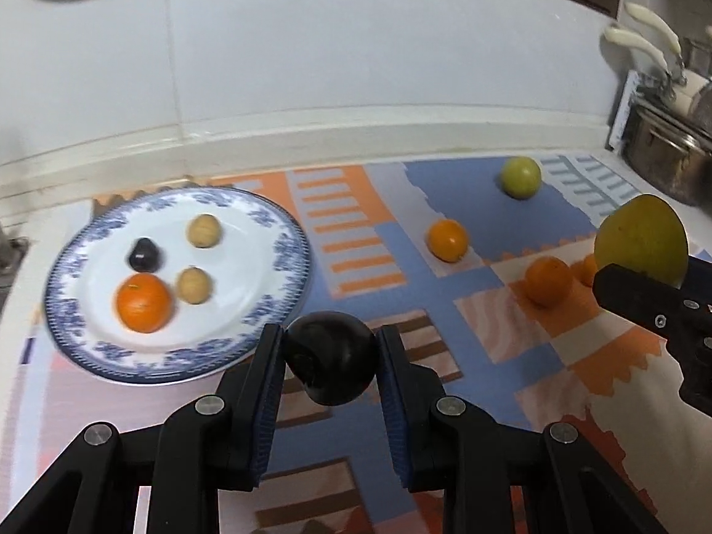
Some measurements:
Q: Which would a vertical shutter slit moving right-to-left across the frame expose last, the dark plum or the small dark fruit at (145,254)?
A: the small dark fruit
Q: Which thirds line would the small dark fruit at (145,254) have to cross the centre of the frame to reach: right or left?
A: right
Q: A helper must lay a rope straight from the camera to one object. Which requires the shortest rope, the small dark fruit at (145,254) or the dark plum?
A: the dark plum
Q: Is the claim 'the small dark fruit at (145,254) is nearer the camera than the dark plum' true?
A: no
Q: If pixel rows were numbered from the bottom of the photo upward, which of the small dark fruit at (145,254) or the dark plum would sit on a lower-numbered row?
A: the dark plum
